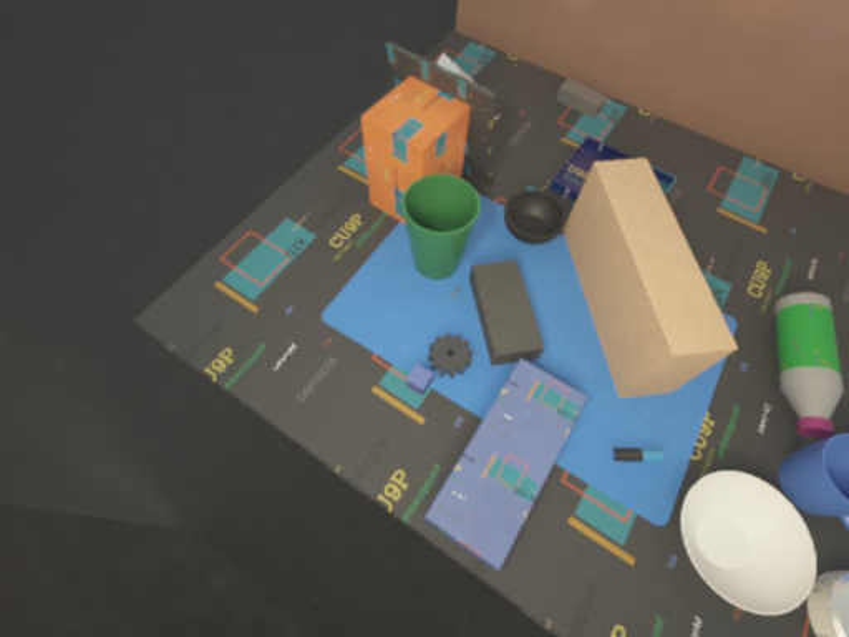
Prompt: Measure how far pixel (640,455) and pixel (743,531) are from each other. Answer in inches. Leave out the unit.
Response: 4.7

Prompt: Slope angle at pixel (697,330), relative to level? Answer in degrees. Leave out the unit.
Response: 0

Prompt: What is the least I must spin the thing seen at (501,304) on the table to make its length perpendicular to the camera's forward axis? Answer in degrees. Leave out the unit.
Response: 80

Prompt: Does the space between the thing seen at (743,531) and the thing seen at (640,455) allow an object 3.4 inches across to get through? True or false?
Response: false

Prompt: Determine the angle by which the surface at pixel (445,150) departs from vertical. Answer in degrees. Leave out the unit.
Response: 0

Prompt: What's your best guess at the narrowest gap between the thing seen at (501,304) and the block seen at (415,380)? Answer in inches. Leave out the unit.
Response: 2.8

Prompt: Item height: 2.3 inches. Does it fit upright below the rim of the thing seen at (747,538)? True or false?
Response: false

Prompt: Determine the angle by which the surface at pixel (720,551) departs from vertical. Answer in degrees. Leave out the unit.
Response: 90

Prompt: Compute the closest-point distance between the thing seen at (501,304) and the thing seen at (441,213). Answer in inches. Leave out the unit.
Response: 0.6

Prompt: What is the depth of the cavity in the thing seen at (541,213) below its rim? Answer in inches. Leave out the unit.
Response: 1.2

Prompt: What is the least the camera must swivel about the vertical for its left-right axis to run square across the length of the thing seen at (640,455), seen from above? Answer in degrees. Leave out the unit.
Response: 88

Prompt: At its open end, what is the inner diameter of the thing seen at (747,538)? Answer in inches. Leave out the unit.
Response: 4.6

